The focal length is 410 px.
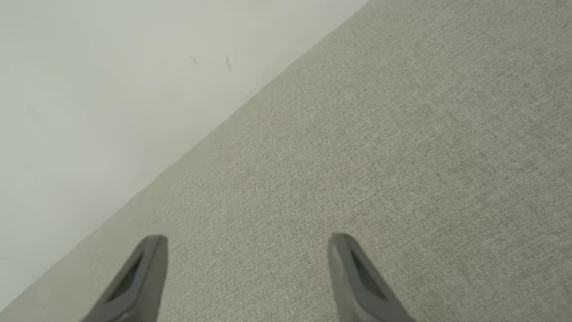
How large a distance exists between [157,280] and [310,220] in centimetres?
14.9

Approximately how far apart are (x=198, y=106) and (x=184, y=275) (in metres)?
0.359

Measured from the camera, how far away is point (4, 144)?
57.9cm

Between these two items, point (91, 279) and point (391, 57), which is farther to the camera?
point (91, 279)

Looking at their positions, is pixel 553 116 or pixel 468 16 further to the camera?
pixel 468 16

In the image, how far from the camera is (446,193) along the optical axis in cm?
19.4

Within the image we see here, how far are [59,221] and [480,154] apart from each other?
26.82 inches

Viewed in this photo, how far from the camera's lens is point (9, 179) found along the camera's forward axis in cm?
61.1

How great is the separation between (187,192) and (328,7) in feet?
1.062

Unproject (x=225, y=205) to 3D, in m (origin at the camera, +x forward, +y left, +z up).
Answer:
(0.297, 0.045, -0.033)

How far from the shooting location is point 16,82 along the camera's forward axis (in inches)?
21.07

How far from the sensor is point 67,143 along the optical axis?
0.591m

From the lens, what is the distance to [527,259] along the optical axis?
15.7 cm

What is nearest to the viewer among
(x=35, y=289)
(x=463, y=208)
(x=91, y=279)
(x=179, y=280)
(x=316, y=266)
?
(x=463, y=208)

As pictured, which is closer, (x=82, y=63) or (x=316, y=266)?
(x=316, y=266)

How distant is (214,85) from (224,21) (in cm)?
8.8

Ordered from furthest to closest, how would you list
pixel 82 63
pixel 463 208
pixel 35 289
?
pixel 82 63, pixel 35 289, pixel 463 208

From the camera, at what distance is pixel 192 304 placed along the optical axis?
0.247m

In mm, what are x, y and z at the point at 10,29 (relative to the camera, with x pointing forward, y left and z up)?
(500, 348, 167)

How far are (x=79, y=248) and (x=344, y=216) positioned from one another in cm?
37.3

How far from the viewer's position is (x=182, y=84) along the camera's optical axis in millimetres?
571

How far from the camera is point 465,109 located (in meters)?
0.220

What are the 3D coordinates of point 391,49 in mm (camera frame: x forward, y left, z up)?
(301, -74, 79)
